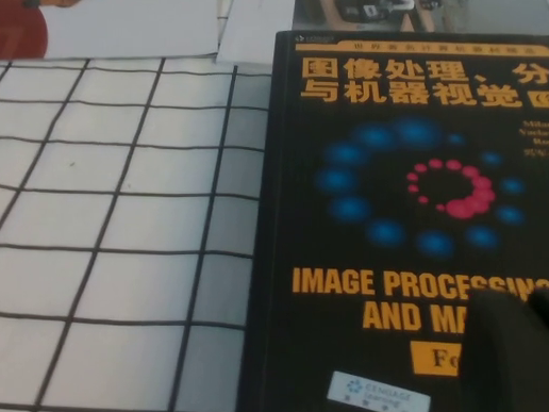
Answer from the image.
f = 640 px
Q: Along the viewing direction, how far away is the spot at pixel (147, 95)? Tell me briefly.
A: The distance from the camera to the spot at pixel (147, 95) is 15.4 inches.
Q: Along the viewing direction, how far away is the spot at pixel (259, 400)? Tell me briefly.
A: The distance from the camera to the spot at pixel (259, 400) is 8.2 inches.
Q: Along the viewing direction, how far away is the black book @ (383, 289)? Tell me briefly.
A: The distance from the camera to the black book @ (383, 289) is 9.5 inches.
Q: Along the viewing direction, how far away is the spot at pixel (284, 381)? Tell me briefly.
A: The distance from the camera to the spot at pixel (284, 381) is 8.4 inches.
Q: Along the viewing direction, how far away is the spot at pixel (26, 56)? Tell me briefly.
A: The distance from the camera to the spot at pixel (26, 56) is 16.5 inches.
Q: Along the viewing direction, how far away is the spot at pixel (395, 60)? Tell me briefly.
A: The distance from the camera to the spot at pixel (395, 60) is 14.1 inches.
